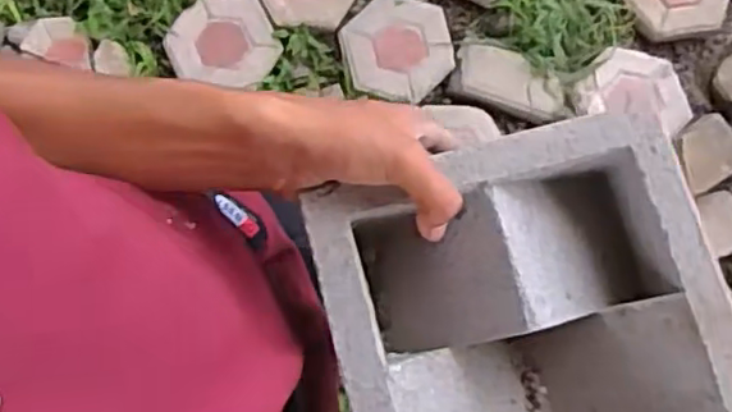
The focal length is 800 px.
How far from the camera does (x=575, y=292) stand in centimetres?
45.7

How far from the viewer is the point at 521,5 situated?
59.91 inches

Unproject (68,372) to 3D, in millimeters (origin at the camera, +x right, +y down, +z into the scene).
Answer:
(-92, 50, 247)

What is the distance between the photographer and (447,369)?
45.8 centimetres

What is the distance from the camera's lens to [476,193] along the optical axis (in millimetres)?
444

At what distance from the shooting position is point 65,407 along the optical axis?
24.2 cm

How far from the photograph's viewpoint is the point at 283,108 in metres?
0.419

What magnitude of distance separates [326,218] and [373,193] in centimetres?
2.8

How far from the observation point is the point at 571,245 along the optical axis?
1.530 feet

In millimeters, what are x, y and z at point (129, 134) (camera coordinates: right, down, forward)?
(-127, -38, 415)

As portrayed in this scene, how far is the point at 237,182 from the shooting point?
43.6 cm

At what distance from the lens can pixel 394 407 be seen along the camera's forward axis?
16.77 inches

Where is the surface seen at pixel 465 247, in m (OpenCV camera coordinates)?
(0.053, 0.021, 0.452)
